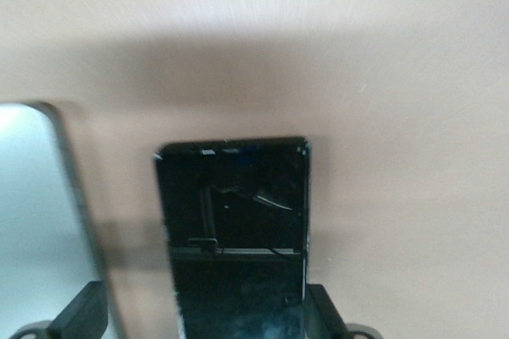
How much left-right adjustment before the fingers are lined up with the phone at (234, 246) in cm?
right: 1.2 cm
